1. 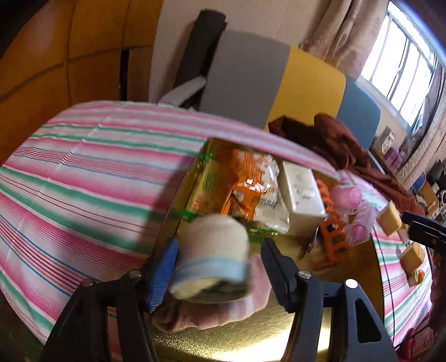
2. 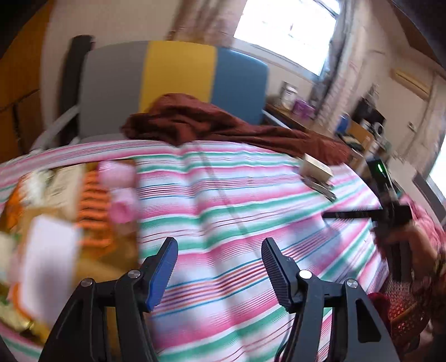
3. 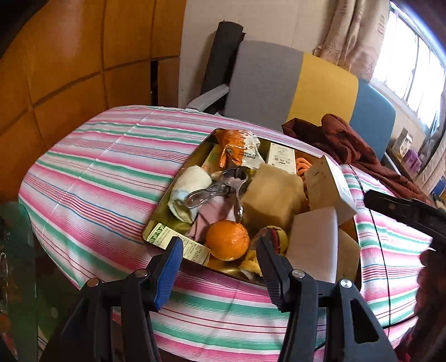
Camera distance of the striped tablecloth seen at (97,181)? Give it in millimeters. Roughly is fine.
253 millimetres
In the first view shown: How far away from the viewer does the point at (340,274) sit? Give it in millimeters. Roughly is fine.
182 millimetres
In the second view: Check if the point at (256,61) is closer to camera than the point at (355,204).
no
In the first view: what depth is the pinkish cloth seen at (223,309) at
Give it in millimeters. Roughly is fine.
105 millimetres
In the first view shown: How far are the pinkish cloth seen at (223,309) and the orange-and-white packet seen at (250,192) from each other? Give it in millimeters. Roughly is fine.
108 millimetres
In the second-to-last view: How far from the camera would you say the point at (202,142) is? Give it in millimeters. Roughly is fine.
455 millimetres
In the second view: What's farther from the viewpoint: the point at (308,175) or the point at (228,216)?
the point at (308,175)
